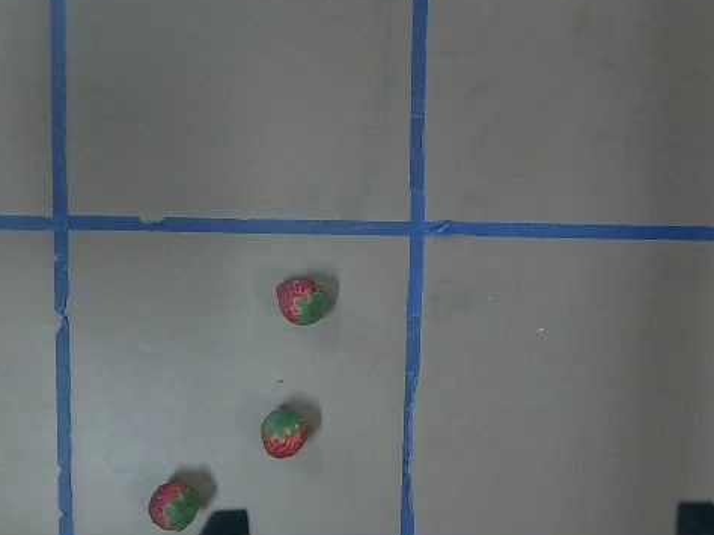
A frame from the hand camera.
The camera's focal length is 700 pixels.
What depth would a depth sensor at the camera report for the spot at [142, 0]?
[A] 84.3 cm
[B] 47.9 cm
B

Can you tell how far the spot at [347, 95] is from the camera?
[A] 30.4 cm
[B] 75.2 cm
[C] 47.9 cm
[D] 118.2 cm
C

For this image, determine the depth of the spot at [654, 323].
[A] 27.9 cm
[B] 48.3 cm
B

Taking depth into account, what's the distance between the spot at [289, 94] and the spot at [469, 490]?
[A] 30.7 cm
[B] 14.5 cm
A

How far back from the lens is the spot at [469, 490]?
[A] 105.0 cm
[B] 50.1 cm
B

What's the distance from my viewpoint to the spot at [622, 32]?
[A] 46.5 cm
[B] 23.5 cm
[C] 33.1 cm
A

